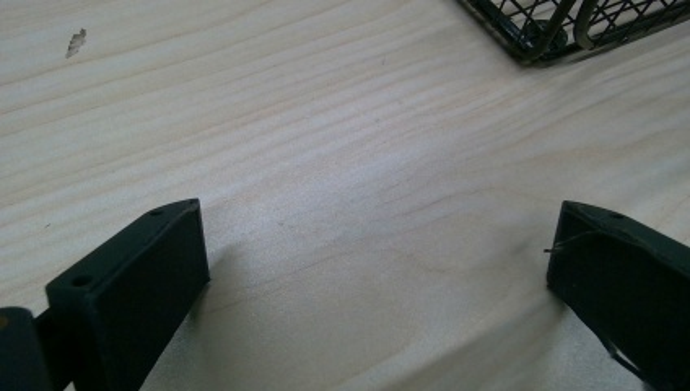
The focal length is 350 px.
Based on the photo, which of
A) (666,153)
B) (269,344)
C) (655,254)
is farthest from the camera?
(666,153)

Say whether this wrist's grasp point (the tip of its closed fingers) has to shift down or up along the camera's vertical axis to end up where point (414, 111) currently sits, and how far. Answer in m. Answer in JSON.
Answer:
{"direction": "up", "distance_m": 0.037}

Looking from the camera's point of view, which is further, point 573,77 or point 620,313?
point 573,77

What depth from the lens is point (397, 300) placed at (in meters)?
0.096

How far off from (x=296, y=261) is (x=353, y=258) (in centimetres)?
1.6

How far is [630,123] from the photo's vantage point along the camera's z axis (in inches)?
4.71

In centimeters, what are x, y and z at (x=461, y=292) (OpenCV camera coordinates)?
(3.2, 2.6, 9.7)

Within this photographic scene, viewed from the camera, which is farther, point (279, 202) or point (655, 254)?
point (279, 202)

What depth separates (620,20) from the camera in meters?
0.139

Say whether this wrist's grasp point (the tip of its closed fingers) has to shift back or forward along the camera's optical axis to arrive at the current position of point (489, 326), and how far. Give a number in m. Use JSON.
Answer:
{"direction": "back", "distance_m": 0.021}

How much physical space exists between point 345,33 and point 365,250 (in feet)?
0.291

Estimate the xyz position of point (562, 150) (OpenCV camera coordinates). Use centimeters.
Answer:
(7.1, -1.5, 11.5)

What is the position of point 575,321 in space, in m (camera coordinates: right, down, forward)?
(0.061, 0.033, 0.093)

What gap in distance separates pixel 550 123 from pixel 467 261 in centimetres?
6.0

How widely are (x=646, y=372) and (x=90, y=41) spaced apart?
197mm

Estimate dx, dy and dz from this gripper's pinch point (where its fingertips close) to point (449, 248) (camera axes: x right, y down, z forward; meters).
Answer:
(0.021, 0.008, -0.011)

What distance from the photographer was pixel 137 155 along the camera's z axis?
117 mm

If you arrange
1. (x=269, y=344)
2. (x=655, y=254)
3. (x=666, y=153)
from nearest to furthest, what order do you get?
(x=655, y=254) → (x=269, y=344) → (x=666, y=153)

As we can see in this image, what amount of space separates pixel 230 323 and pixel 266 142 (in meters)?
0.058

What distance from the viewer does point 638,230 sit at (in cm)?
6.6

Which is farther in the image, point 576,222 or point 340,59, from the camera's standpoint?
point 340,59

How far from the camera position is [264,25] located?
0.468 feet

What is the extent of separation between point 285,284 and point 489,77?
10.2cm

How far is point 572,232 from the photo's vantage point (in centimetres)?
7.5

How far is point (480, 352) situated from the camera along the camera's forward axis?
3.55 inches

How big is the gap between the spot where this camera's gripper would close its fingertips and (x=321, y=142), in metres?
0.031

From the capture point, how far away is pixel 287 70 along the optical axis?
132mm
